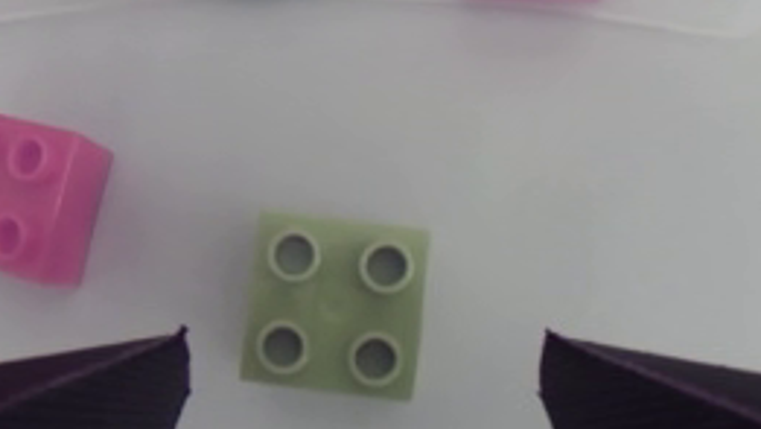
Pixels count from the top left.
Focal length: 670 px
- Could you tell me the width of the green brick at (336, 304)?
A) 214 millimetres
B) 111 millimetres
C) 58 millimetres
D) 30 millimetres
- D) 30 millimetres
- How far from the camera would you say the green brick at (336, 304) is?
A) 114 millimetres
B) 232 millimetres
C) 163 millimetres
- A) 114 millimetres
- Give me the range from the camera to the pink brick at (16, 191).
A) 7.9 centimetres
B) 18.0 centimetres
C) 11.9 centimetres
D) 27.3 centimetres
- C) 11.9 centimetres
